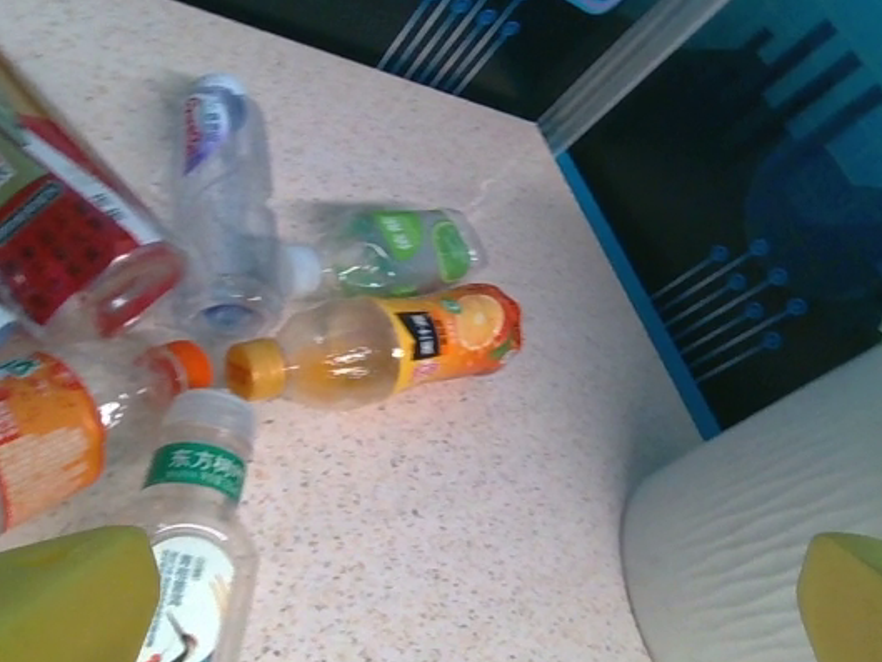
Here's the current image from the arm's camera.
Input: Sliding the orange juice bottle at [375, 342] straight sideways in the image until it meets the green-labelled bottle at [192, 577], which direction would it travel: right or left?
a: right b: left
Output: b
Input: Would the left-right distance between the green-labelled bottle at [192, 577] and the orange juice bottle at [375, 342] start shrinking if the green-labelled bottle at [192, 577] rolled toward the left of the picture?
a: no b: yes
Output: a
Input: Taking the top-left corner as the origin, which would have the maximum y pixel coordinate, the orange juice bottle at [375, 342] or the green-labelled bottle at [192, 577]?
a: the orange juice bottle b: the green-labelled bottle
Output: b
